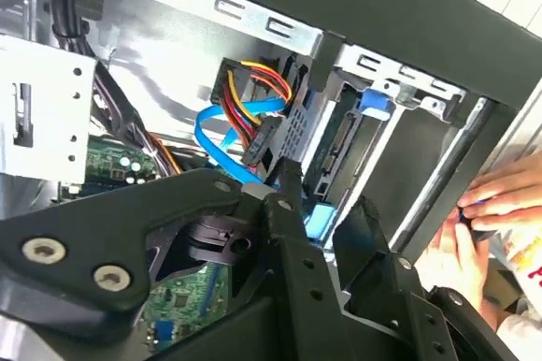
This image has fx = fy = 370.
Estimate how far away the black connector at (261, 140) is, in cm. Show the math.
Actual size ≈ 2.5 cm
Edges: (248, 164), (274, 117)
Apparent size = √((274 - 248)² + (164 - 117)²) = 54 px
Distance = focal length × actual size / apparent size = 370 × 2.5 / 54 = 17.1 cm
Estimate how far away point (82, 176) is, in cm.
17.6
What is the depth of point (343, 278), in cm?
13.8
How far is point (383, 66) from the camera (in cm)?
17.9
